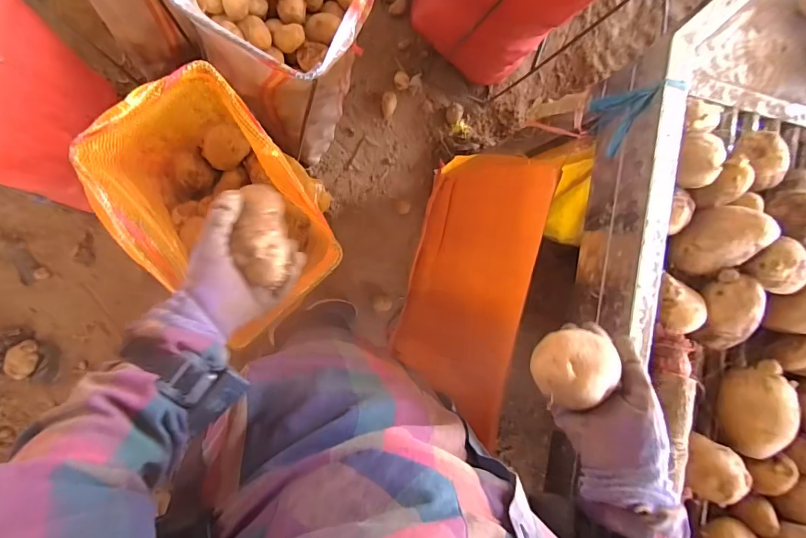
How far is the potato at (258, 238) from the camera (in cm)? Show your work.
Endpoints: (270, 186), (252, 286)
True size ≈ 10.0 cm
Apparent size = √((270 − 252)² + (286 − 186)²) = 102 px
Focal length ≈ 410 px
Depth = focal length × true size ÷ apparent size = 410 × 10.0 ÷ 102 = 40.2 cm
